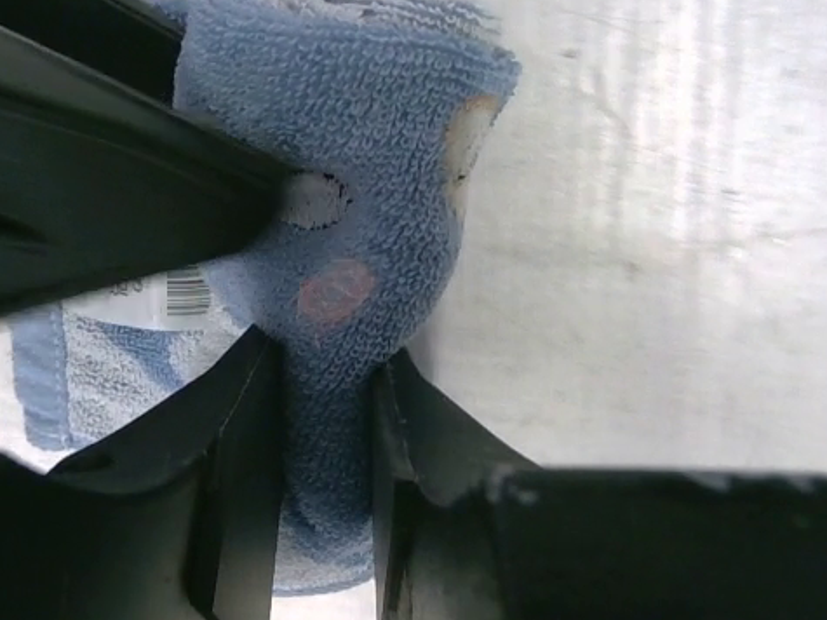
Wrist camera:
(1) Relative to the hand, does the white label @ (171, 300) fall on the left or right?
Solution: left
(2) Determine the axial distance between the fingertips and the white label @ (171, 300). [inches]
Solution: approx. 0.6 inches
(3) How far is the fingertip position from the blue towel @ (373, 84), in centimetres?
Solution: approx. 6.0 centimetres
